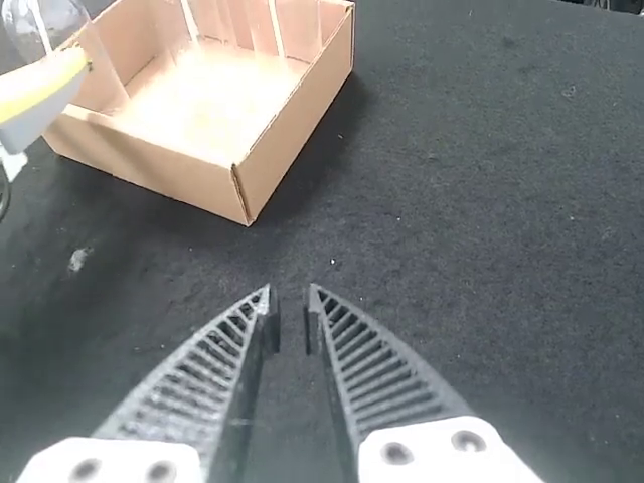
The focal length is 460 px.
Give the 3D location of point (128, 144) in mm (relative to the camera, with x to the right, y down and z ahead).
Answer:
(-103, -51, 253)

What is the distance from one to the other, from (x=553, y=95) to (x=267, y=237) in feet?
0.691

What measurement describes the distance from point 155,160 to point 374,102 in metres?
0.150

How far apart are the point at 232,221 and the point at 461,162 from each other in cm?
14.1

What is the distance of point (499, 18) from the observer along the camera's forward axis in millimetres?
352

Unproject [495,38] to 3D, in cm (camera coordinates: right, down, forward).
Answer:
(13.3, -14.6, 33.8)

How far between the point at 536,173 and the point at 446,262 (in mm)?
83

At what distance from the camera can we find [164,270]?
0.247 meters

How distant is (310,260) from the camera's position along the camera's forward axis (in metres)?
0.244

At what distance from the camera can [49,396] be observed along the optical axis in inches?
8.44

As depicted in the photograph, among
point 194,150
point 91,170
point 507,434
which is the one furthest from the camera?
point 91,170

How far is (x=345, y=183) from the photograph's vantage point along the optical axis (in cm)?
27.2

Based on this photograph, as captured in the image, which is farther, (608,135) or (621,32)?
(621,32)

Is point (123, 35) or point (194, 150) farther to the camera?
point (123, 35)

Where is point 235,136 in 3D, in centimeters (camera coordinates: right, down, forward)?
(-5.3, -6.7, 30.6)

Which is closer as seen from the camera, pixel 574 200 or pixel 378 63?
pixel 574 200

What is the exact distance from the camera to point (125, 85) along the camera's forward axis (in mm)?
345

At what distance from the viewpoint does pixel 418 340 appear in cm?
21.6

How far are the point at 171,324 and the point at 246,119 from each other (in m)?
0.153

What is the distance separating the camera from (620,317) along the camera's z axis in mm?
215

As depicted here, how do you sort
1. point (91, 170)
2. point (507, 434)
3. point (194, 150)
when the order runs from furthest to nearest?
1. point (91, 170)
2. point (194, 150)
3. point (507, 434)

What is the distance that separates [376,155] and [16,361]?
0.225 meters

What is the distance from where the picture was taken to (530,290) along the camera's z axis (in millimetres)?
226
